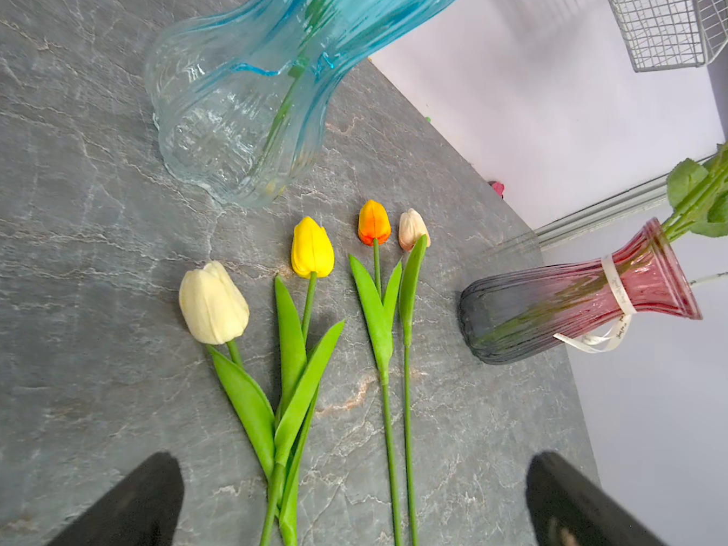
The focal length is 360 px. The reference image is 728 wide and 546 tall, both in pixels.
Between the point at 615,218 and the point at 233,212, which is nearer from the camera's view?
the point at 233,212

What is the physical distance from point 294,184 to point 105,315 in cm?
18.3

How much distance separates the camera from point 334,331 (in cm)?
27.8

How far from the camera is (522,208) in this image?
85.0 centimetres

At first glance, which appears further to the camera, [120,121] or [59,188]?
[120,121]

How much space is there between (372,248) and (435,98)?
0.363 meters

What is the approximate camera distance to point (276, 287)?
268mm

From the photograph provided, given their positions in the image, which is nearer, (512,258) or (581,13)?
(581,13)

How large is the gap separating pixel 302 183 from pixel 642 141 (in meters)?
0.700

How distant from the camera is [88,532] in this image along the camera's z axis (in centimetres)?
7.0

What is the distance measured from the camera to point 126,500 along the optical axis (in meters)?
0.080

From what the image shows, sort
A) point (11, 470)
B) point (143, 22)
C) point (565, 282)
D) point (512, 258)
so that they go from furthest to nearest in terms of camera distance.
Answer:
point (512, 258) > point (565, 282) > point (143, 22) > point (11, 470)

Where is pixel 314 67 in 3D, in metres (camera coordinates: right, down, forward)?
(-0.028, -0.106, 0.196)

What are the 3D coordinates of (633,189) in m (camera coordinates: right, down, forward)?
(0.569, -0.168, 0.795)

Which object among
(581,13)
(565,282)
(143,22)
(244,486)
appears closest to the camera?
(244,486)

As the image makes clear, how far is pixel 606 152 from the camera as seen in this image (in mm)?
720

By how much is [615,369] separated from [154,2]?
2.813ft

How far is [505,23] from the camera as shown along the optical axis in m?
0.522

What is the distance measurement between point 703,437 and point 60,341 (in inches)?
33.34

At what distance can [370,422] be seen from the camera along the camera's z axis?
302mm

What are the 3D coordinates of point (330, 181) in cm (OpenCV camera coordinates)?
(-3.5, -8.7, 36.3)

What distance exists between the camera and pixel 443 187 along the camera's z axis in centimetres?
56.8

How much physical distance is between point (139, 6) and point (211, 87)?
14.2cm
